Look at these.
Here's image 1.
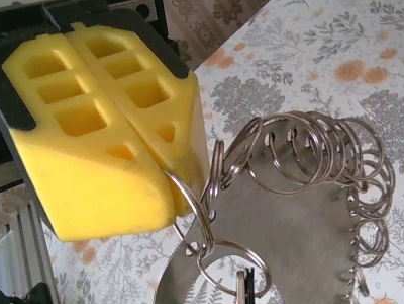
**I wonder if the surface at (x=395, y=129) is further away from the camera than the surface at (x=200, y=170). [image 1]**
yep

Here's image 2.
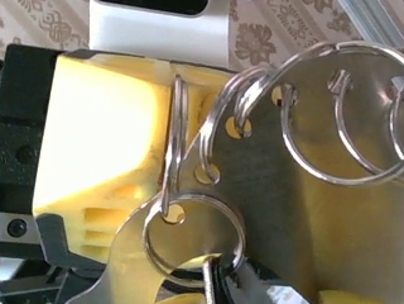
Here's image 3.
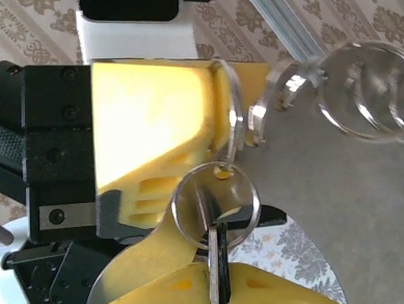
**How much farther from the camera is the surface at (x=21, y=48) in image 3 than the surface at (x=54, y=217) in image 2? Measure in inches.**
22.4

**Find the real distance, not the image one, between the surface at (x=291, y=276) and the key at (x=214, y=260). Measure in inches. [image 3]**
22.2

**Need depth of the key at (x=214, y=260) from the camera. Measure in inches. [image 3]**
3.2

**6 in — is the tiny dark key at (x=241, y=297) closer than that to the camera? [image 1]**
yep

